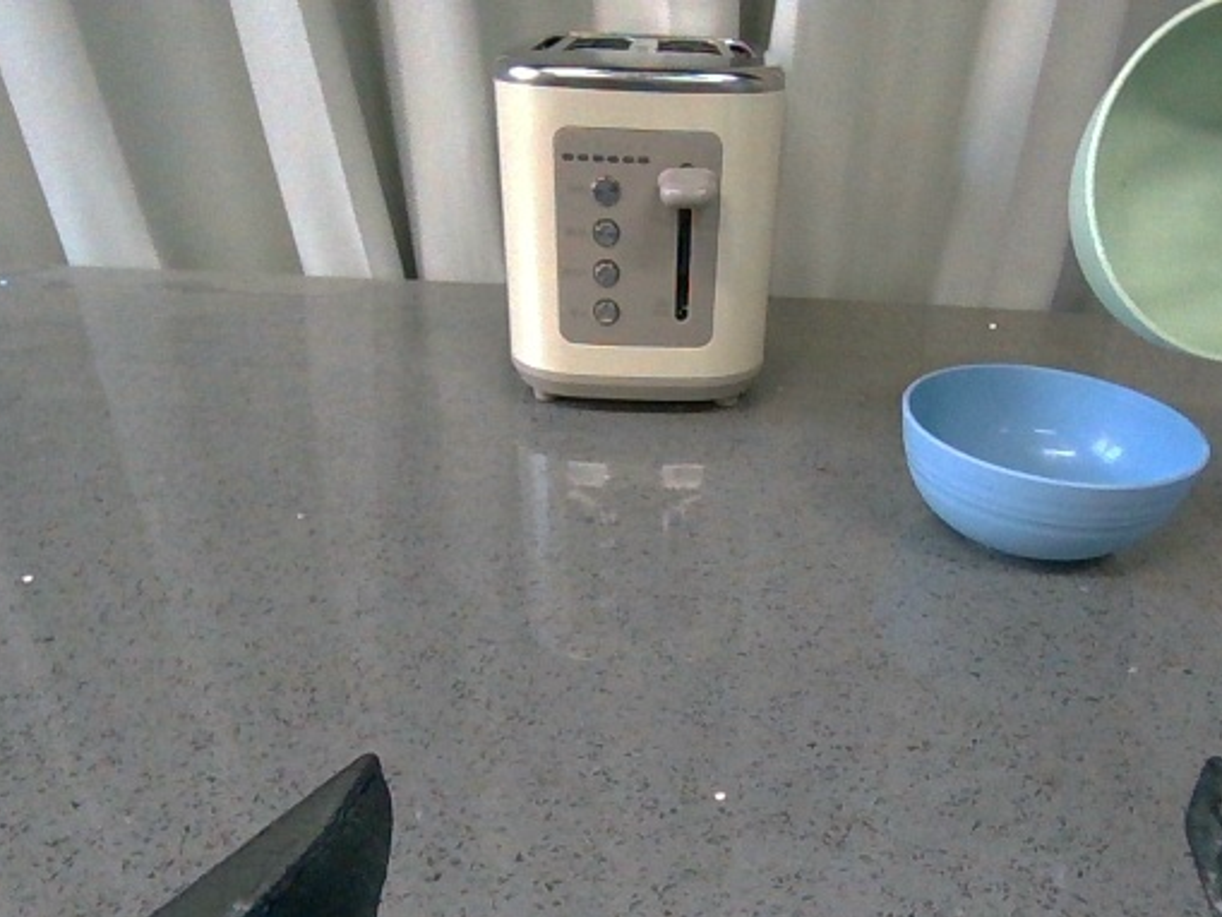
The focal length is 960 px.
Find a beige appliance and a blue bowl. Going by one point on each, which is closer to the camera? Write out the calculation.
Beige appliance: pixel (639, 142), depth ~ 47.6 cm
Blue bowl: pixel (1052, 493), depth ~ 38.1 cm
Comparison: 38.1 < 47.6
Closer to the camera: blue bowl
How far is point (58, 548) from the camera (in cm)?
41.6
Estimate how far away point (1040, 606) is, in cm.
40.7
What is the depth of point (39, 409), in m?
0.539
